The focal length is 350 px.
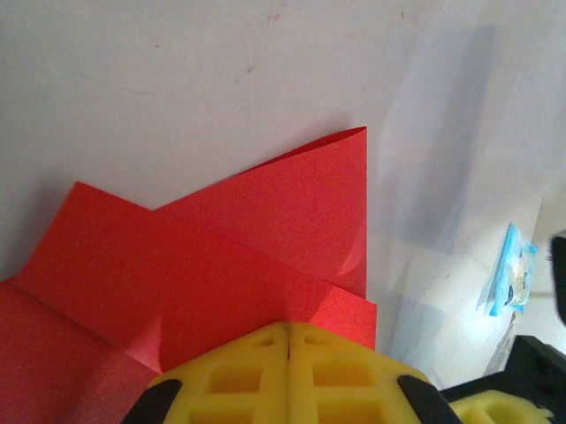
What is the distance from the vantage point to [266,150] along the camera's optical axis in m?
0.076

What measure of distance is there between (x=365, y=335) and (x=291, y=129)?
0.255 feet

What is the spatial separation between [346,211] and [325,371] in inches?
1.69

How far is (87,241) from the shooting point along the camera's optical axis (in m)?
0.052

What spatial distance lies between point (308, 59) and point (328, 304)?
65 millimetres

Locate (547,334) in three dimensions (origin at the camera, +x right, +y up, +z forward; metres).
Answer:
(0.458, -0.213, 0.597)

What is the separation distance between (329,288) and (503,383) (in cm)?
10.0

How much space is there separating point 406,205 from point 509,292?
310 mm

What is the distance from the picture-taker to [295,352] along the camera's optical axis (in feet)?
0.241

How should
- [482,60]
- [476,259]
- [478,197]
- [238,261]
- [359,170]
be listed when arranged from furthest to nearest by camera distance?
[476,259] > [478,197] > [482,60] > [359,170] > [238,261]

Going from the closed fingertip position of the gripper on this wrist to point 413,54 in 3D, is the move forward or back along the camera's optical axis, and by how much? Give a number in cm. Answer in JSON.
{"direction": "forward", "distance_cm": 2.2}

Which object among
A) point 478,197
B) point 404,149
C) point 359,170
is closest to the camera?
point 359,170

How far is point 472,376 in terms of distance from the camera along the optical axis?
0.391 m

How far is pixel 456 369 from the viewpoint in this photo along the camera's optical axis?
12.07 inches

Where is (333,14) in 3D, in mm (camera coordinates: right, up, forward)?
(12, 47, 82)

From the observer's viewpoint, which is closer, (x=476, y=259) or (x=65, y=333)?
(x=65, y=333)

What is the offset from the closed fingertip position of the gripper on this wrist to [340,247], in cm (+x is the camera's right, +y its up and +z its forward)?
(1.5, 2.4, 0.7)

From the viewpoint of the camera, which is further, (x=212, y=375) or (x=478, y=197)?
(x=478, y=197)

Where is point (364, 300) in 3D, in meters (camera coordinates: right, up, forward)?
(0.026, -0.029, 0.113)

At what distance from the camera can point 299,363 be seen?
69 mm

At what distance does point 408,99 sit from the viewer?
120 millimetres

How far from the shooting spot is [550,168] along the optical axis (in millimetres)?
500

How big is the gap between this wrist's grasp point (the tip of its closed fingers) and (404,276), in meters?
0.082

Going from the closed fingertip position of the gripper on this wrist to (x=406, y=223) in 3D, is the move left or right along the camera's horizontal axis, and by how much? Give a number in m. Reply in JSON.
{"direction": "right", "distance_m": 0.049}

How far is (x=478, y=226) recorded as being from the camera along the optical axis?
0.240m

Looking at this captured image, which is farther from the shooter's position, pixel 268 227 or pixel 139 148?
pixel 268 227

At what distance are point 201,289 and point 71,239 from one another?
0.026 m
